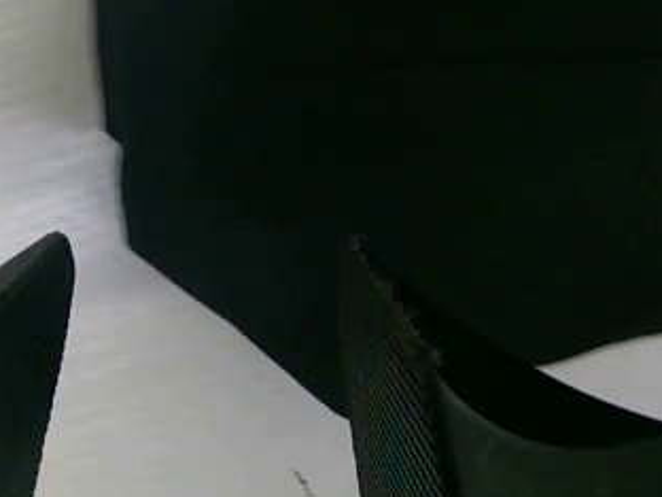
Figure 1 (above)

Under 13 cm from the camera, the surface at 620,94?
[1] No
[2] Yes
[1] No
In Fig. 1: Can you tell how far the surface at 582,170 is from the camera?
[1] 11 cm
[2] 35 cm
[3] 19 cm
[3] 19 cm
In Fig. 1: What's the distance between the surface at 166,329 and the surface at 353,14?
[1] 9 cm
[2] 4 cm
[1] 9 cm
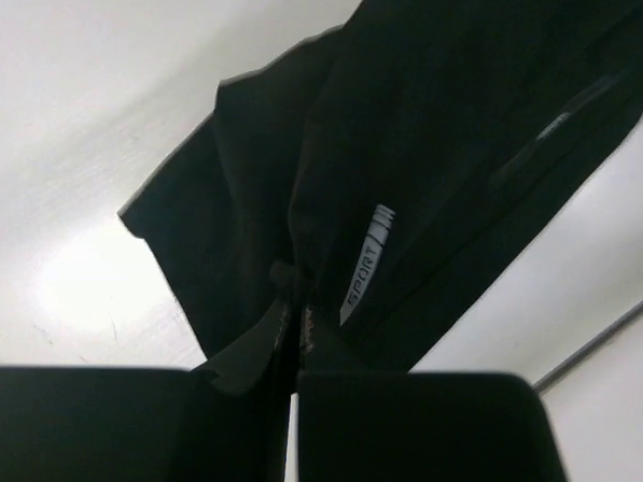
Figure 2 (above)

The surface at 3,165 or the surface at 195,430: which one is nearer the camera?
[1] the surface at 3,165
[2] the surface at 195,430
[2] the surface at 195,430
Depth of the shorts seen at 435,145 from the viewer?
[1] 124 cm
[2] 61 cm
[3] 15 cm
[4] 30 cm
[4] 30 cm
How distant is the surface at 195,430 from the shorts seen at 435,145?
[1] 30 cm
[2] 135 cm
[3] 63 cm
[1] 30 cm
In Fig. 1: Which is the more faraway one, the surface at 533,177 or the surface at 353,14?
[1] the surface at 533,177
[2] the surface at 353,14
[1] the surface at 533,177
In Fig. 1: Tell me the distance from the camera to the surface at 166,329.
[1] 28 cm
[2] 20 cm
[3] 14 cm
[2] 20 cm
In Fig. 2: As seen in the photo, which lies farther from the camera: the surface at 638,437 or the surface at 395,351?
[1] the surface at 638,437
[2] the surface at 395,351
[1] the surface at 638,437
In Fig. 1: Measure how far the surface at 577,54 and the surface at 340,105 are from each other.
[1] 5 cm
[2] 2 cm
[1] 5 cm
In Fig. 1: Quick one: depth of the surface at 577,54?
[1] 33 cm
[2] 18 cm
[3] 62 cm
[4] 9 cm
[2] 18 cm
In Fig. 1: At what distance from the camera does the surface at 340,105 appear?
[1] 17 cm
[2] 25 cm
[1] 17 cm
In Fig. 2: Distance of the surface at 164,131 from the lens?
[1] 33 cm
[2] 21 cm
[1] 33 cm
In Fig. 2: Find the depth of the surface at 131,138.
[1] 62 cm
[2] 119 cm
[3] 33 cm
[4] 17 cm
[3] 33 cm
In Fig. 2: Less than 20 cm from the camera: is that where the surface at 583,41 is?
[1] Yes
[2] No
[2] No
